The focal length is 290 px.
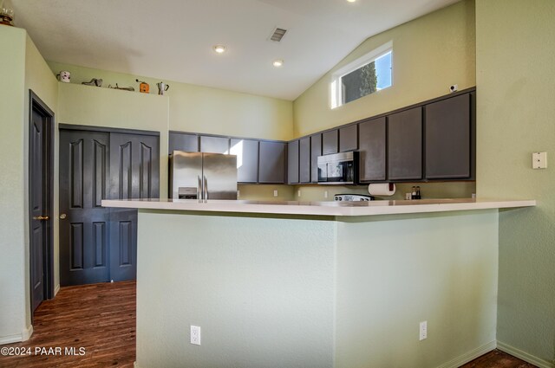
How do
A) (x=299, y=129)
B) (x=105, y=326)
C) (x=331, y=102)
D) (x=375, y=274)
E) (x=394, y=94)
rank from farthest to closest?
(x=299, y=129), (x=331, y=102), (x=394, y=94), (x=105, y=326), (x=375, y=274)

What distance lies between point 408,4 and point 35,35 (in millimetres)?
4156

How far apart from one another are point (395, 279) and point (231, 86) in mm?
4298

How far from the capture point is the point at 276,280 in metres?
1.58

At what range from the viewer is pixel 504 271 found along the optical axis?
2299 millimetres

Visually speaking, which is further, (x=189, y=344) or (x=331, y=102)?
(x=331, y=102)

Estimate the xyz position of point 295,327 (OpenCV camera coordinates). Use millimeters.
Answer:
(94, 762, 1542)

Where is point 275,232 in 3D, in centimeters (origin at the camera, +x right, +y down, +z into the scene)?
(-1, 26, 158)

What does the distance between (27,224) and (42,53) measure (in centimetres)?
250

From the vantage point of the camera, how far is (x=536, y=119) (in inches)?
82.7

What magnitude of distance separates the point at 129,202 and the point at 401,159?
267 centimetres

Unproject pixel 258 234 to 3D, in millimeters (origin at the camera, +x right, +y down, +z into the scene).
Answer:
(-103, 278, 1610)

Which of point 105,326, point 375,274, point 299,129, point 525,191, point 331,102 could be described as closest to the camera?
point 375,274

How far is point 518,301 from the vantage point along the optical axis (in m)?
2.22

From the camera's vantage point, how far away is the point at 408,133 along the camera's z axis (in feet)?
10.1

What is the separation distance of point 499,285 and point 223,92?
182 inches

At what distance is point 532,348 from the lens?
2.14m

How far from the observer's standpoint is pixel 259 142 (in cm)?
512

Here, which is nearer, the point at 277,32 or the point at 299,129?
the point at 277,32

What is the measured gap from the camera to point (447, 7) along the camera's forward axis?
306cm

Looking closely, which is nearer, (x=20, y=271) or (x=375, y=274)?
(x=375, y=274)

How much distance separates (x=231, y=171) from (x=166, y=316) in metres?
2.67

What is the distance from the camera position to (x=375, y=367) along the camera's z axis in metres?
1.64
